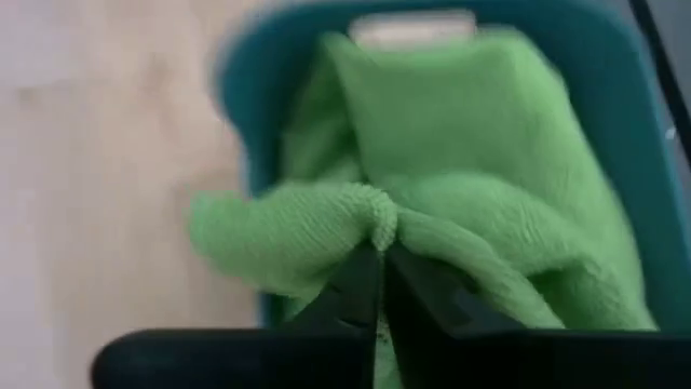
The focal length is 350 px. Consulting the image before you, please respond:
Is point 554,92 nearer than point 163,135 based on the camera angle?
Yes

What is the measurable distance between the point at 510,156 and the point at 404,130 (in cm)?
3.7

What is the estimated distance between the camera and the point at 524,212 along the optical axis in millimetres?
107

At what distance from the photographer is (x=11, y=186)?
16.9 centimetres

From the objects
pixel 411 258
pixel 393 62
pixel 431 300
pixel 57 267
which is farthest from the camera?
pixel 57 267

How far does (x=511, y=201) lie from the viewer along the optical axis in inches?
4.27

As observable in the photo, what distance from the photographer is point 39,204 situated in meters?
0.169

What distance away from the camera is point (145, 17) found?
185mm

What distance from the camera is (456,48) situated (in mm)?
119

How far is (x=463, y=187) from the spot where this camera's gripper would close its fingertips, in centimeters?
3.4

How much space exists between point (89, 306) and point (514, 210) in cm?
19.1

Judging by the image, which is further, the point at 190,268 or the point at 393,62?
the point at 190,268

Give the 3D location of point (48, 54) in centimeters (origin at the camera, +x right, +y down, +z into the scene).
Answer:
(-15.3, -7.3, 17.8)

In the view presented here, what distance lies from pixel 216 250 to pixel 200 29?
14.1cm

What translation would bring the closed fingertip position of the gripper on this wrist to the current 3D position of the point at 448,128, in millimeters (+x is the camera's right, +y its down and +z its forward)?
(25, -42, 13)

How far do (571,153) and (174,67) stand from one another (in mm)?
188

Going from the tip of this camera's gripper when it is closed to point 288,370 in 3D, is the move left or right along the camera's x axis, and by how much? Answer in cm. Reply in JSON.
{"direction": "left", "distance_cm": 1.6}

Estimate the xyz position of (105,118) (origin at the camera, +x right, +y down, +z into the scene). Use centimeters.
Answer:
(-12.3, -4.0, 17.7)

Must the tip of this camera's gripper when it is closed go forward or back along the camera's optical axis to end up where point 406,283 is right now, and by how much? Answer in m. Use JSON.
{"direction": "back", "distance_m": 0.029}

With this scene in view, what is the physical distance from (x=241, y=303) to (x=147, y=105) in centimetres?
11.2

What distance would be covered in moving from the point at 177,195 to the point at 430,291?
14.7cm

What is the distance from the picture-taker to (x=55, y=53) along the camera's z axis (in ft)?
0.587

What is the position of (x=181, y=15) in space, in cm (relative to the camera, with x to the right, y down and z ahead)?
(-8.9, -9.8, 18.7)

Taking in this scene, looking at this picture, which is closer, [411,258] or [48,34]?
[411,258]

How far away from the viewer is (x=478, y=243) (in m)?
0.100

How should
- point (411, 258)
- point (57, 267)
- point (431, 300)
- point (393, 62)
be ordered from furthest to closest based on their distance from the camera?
point (57, 267)
point (393, 62)
point (411, 258)
point (431, 300)

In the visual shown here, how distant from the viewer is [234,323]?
17.2 centimetres
